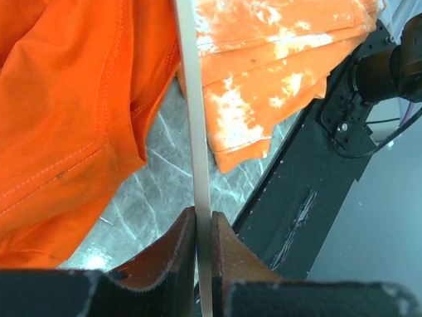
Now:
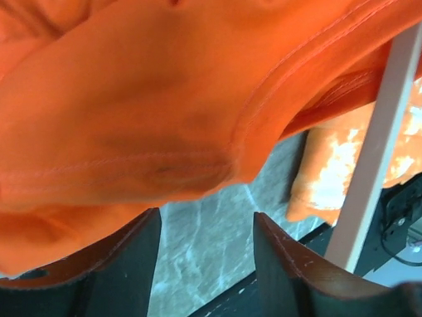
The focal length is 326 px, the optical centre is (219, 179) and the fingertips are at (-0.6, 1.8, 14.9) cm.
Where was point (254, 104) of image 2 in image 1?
[100, 107]
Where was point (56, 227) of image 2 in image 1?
[26, 252]
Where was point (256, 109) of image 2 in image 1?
[104, 109]
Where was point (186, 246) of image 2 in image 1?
[154, 232]
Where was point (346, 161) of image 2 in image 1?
[237, 104]
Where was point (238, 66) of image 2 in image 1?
[75, 91]
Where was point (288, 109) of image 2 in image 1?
[122, 97]
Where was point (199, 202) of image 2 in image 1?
[141, 194]
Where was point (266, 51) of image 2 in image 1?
[88, 72]
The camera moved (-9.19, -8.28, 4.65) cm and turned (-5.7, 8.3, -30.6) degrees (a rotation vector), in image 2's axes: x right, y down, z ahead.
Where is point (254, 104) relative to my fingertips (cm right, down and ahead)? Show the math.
Match in image 1: (100, 107)
Lens distortion: small
Corrected for the turn = (100, 107) rotated by (5.7, -8.3, 30.6) degrees = (109, -1)
Shift in x = 109 - 254 = -145 px
Pixels from centre = 109 - 219 = -110 px
Depth = (focal length · move right - pixels from centre · move ahead) / shift = (326 · (-9.19) - (-110) · 4.65) / (-145) = (-2995.94 - (-511.5)) / (-145) = -2484.44 / (-145) = 17.1 cm
Right of the camera = (x - centre x) · depth / focal length = (254 - 219) · 17.1 / 326 = 1.8 cm
Down from the camera = (y - centre y) · depth / focal length = (104 - 179) · 17.1 / 326 = -3.9 cm
Offset = (right, down, depth) - fingertips = (1.8, -3.9, 17.1) - (-0.6, 1.8, 14.9) = (2.4, -5.7, 2.2) cm
Between the fingers? no
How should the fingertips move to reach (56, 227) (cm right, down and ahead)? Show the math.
Match in image 1: (26, 252)
Lens distortion: small
Corrected for the turn = (26, 252) rotated by (5.7, -8.3, 30.6) degrees = (-45, 94)
Shift in y = 94 - 227 = -133 px
Pixels from centre = 94 - 179 = -85 px
Depth = (focal length · move down - pixels from centre · move ahead) / shift = (326 · (-8.28) - (-85) · 4.65) / (-133) = (-2699.28 - (-395.25)) / (-133) = -2304.03 / (-133) = 17.3 cm
Right of the camera = (x - centre x) · depth / focal length = (56 - 219) · 17.3 / 326 = -8.7 cm
Down from the camera = (y - centre y) · depth / focal length = (227 - 179) · 17.3 / 326 = 2.5 cm
Offset = (right, down, depth) - fingertips = (-8.7, 2.5, 17.3) - (-0.6, 1.8, 14.9) = (-8.1, 0.7, 2.4) cm
Between the fingers? no
